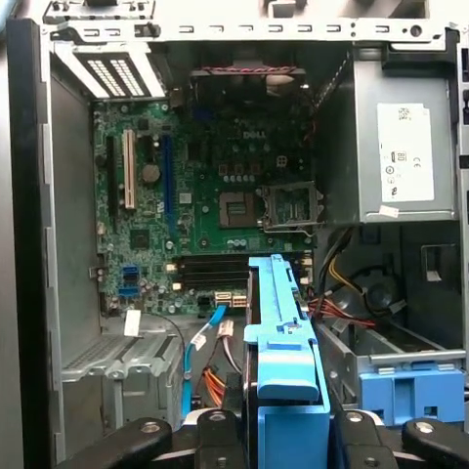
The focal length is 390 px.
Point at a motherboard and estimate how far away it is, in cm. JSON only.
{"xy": [203, 191], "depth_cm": 44.0}
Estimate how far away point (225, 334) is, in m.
0.432
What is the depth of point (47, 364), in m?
0.278
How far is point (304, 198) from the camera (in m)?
0.436
